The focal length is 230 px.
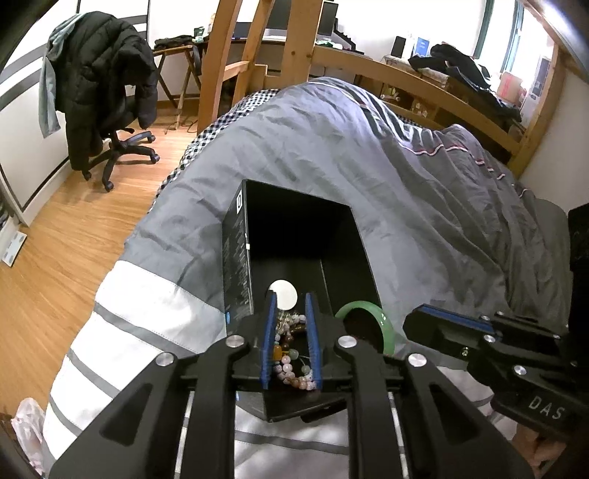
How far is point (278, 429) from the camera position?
5.80 inches

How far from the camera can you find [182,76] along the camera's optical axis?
1498mm

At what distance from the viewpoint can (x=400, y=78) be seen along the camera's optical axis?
566 mm

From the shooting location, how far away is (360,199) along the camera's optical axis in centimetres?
30.2

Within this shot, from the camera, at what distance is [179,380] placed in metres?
0.060

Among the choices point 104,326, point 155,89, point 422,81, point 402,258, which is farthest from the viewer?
point 155,89

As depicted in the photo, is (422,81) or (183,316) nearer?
(183,316)

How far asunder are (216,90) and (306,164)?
359mm

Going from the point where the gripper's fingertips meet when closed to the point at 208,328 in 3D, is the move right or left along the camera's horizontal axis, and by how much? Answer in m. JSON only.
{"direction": "left", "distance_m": 0.067}

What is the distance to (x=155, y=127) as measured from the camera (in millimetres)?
1488

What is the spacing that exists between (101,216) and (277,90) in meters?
1.070

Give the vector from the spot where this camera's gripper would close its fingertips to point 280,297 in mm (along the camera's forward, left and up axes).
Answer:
(83, 12, -15)

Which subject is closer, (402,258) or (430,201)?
(402,258)

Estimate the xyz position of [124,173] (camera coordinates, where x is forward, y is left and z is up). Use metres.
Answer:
(1.102, 1.072, 0.458)

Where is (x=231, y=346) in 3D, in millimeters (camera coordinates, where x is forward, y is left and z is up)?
(74, 22, -36)

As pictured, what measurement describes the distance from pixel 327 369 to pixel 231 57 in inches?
83.99

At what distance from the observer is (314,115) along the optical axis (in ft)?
1.125

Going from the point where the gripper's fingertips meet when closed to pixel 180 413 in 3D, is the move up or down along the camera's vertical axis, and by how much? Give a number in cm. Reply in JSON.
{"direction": "down", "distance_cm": 2.1}

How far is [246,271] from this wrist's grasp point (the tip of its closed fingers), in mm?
36

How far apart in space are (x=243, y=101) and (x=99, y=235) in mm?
924

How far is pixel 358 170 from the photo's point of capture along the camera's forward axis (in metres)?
0.327

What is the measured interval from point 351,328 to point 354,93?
51.4 cm

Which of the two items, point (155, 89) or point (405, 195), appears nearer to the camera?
point (405, 195)

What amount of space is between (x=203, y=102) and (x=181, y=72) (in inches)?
71.16

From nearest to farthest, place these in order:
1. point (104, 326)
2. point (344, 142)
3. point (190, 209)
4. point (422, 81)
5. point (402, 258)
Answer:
point (104, 326) → point (190, 209) → point (402, 258) → point (344, 142) → point (422, 81)

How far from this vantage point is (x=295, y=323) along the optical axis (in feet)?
0.667

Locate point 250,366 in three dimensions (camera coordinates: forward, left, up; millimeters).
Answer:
(69, 15, -41)
